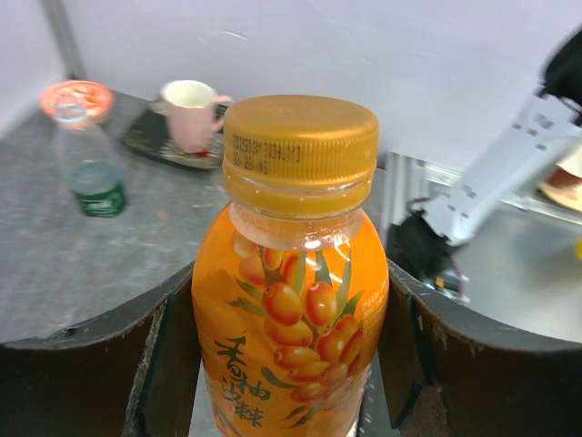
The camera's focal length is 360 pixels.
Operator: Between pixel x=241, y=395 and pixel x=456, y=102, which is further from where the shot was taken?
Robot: pixel x=456, y=102
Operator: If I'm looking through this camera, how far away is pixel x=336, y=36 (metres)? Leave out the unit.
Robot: 0.628
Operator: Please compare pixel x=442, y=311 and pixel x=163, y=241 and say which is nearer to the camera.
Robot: pixel x=442, y=311
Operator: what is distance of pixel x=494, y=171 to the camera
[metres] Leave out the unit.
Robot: 0.406
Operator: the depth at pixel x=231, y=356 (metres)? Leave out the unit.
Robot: 0.077
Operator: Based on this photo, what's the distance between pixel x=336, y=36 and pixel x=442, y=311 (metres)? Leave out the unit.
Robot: 0.645
